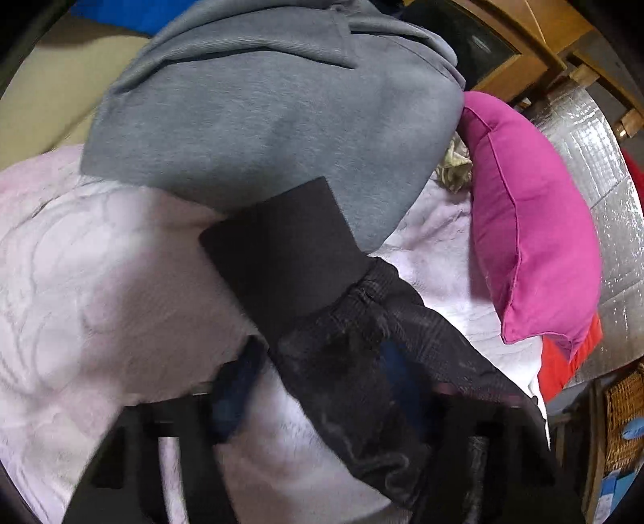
Query: The spot at pixel (383,117) nearer to the lens than the grey sweatshirt @ (261,100)?
Result: no
Query: The cuff @ (281,245) nearer to the lens than the spot at pixel (338,431)?
Result: no
Query: The sleeve @ (362,362) nearer to the lens than the spot at pixel (151,423)?
Result: no
Query: The spot at pixel (197,365) nearer to the lens than the spot at pixel (453,211)?
Result: yes
Query: So is the spot at pixel (323,422) further from the camera than 2 inches, would you say?
Result: yes
